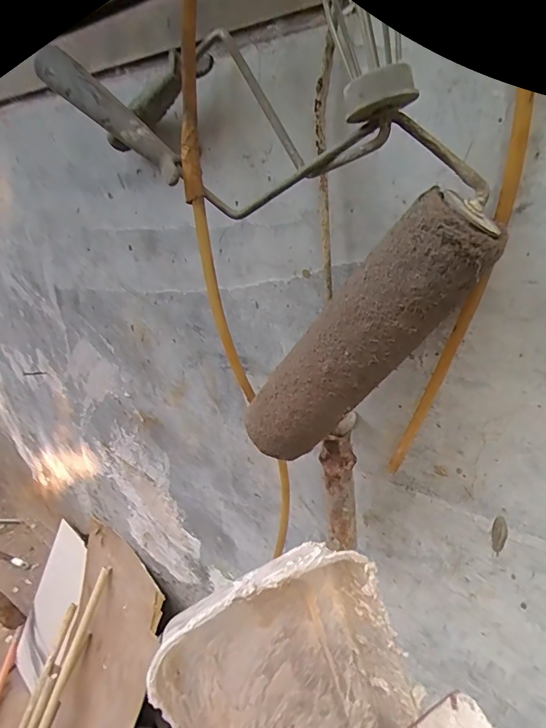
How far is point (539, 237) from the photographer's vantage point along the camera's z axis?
0.258m

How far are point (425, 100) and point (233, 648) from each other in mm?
324

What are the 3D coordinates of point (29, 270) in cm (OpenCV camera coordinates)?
(-43.2, -16.6, 78.5)

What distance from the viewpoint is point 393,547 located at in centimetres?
47.3

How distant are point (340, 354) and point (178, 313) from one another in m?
0.303

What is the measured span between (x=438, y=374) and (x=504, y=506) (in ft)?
0.442

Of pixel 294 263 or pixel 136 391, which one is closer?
pixel 294 263

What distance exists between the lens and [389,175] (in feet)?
0.976

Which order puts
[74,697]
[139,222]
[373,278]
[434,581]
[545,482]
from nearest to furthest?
[373,278]
[545,482]
[434,581]
[139,222]
[74,697]

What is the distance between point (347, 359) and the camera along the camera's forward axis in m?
0.287

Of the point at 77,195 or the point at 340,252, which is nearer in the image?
the point at 340,252

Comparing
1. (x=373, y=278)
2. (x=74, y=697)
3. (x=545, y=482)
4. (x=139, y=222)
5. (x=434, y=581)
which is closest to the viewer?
(x=373, y=278)

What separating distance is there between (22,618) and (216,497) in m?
1.403

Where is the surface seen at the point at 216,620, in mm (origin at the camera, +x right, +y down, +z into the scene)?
(-28, 128, 220)

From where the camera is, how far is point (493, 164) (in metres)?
0.255

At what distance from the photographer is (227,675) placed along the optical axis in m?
0.225

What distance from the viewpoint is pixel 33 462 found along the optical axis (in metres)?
1.479

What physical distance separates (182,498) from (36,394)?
584 millimetres

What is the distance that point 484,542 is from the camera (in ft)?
1.277

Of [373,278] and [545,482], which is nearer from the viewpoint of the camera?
[373,278]

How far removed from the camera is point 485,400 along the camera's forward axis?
0.326 m

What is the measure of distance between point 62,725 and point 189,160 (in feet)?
5.011

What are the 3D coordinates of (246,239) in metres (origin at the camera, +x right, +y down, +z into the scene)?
(-0.025, -0.116, 0.412)
